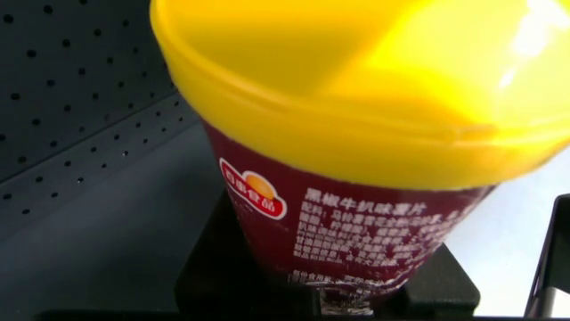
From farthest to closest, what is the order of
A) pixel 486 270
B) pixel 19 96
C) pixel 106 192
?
pixel 486 270 → pixel 106 192 → pixel 19 96

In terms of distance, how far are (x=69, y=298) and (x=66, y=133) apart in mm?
141

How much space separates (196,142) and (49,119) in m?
0.144

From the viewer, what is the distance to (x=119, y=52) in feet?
0.856

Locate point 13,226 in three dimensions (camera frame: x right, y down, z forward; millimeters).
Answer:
(-239, 55, 254)

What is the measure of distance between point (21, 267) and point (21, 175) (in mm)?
77

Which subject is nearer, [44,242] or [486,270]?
[44,242]

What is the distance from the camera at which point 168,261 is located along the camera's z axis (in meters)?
0.263

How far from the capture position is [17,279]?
23.6cm

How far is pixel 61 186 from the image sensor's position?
10.76 inches

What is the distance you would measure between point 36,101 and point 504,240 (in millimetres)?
579

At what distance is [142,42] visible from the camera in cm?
27.2

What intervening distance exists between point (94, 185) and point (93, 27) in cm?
15.2

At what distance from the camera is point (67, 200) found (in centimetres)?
28.1

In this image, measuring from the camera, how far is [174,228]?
28.4 cm

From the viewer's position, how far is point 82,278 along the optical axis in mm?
244

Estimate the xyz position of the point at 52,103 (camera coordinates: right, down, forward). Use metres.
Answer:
(-0.194, -0.050, 0.240)

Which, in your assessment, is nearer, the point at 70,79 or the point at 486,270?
the point at 70,79

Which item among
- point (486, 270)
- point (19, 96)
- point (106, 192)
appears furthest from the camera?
point (486, 270)

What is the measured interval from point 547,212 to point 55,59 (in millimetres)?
677

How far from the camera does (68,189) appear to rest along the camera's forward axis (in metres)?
0.279

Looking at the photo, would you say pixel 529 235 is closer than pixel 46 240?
No

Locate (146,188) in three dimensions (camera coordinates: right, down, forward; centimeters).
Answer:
(-14.6, 2.6, 30.6)
